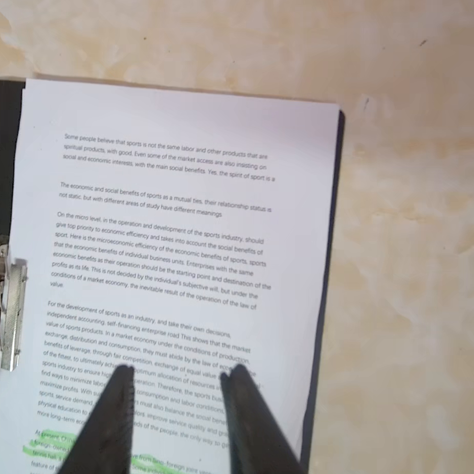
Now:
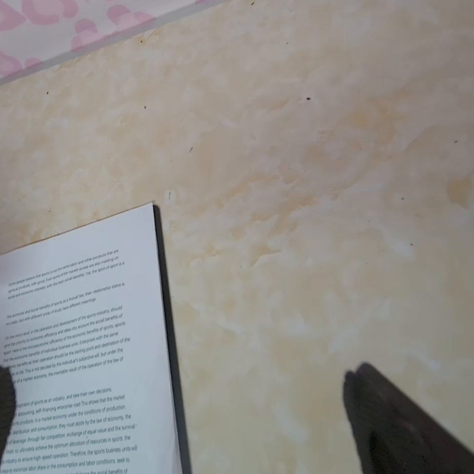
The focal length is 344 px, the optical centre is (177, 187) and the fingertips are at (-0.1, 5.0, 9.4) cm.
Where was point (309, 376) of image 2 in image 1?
out of view
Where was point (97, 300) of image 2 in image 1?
[223, 218]
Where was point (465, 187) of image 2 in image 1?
out of view
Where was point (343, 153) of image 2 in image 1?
out of view
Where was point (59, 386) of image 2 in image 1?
[146, 305]
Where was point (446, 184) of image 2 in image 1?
out of view
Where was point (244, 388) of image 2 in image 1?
[401, 381]
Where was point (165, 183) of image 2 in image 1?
[364, 81]
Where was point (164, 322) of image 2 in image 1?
[322, 282]
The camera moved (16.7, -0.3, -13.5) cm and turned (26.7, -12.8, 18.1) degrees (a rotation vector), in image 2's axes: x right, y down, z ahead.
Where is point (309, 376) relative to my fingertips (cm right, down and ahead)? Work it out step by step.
Same point in image 1: out of view, so can't triangulate
Estimated depth ≈ 23.3 cm
Right of the camera ≈ 8.9 cm
Down from the camera ≈ 12.0 cm
From the fingertips = (right, down, depth) − fingertips = (8.9, 12.0, 23.3) − (-0.1, 5.0, 9.4) = (9.0, 7.0, 13.9) cm
Would the fingertips close on that exact spot? no
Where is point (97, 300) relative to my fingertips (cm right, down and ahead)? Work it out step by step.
Same point in image 1: (223, 218)
Lens distortion: small
With the camera's turn undone = (223, 218) rotated by (-26.7, 12.8, -18.1) degrees = (359, 371)
Parallax in x = 359 − 97 = 262 px
Pixels from centre = 359 − 177 = 182 px
Depth = (focal length × move right − pixels from centre × move ahead) ÷ parallax = (344 × 16.7 − 182 × (-13.5)) ÷ 262 = (5744.8 − (-2457)) ÷ 262 = 8201.8 ÷ 262 = 31.3 cm
Right of the camera ≈ -7.3 cm
Down from the camera ≈ 9.6 cm
From the fingertips = (right, down, depth) − fingertips = (-7.3, 9.6, 31.3) − (-0.1, 5.0, 9.4) = (-7.2, 4.6, 21.9) cm
Would the fingertips close on that exact spot? no
